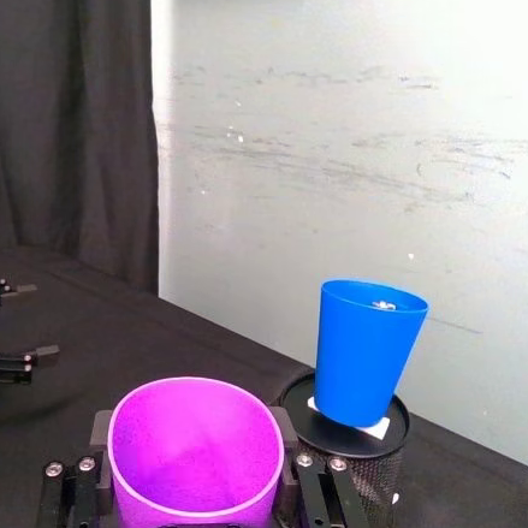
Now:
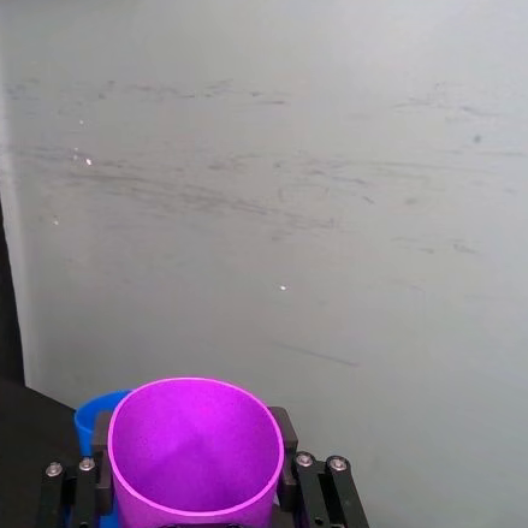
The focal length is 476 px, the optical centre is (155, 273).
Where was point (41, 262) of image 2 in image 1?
[185, 227]
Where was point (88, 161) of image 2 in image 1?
[240, 138]
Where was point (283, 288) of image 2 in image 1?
[411, 256]
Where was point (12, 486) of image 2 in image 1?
[182, 367]
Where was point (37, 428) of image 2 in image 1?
[197, 336]
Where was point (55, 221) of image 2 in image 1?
[203, 191]
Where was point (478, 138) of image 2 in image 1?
out of view
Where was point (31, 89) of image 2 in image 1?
[197, 76]
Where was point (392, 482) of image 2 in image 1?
[506, 451]
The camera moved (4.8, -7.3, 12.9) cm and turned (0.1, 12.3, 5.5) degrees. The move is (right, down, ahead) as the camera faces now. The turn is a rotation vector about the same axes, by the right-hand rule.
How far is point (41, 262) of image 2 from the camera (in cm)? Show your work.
Same point in image 1: (185, 227)
Lens distortion: small
Without the rotation = (185, 227) rotated by (-0.1, -12.3, -5.5) degrees = (78, 230)
Disparity in x = 78 - 41 = 37 px
Pixels from centre = 78 - 155 = -77 px
Depth = (focal length * move right - pixels from centre * move ahead) / disparity = (476 * 4.8 - (-77) * 12.9) / 37 = (2284.8 - (-993.3)) / 37 = 3278.1 / 37 = 88.6 cm
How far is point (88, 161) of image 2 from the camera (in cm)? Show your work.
Same point in image 1: (240, 138)
Lens distortion: small
Without the rotation = (240, 138) rotated by (-0.1, -12.3, -5.5) degrees = (124, 138)
Disparity in x = 124 - 88 = 36 px
Pixels from centre = 124 - 155 = -31 px
Depth = (focal length * move right - pixels from centre * move ahead) / disparity = (476 * 4.8 - (-31) * 12.9) / 36 = (2284.8 - (-399.9)) / 36 = 2684.7 / 36 = 74.6 cm
